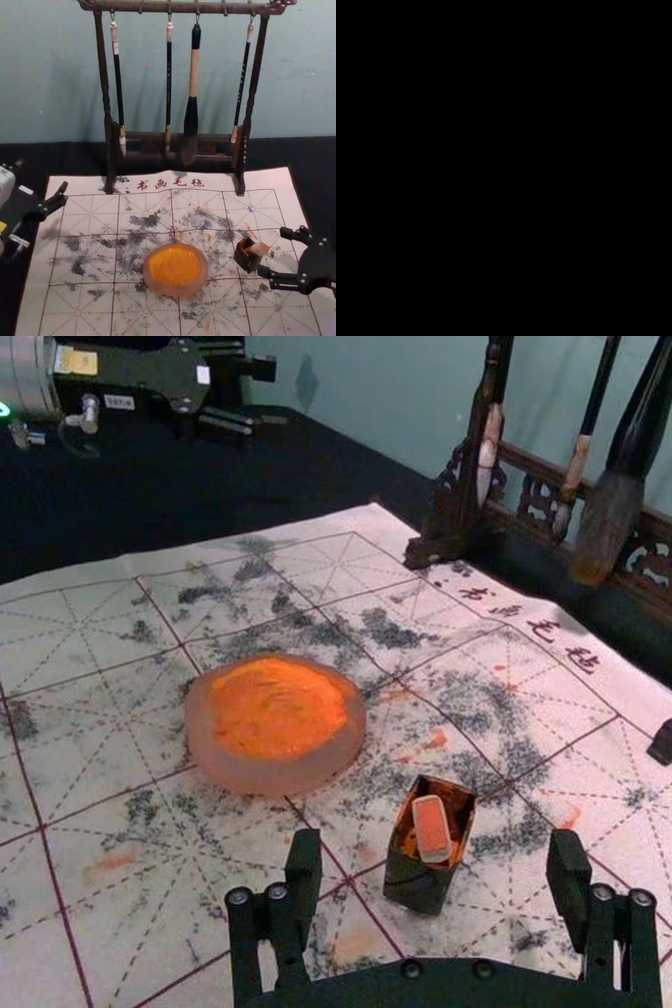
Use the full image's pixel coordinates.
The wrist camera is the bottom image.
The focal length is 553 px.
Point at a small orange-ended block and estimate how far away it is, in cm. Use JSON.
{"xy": [430, 829], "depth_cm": 17.9}
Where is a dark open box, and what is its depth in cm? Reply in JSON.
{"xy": [420, 886], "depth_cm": 20.9}
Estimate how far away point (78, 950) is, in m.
0.202
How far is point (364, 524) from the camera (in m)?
0.526
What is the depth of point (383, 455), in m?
0.691
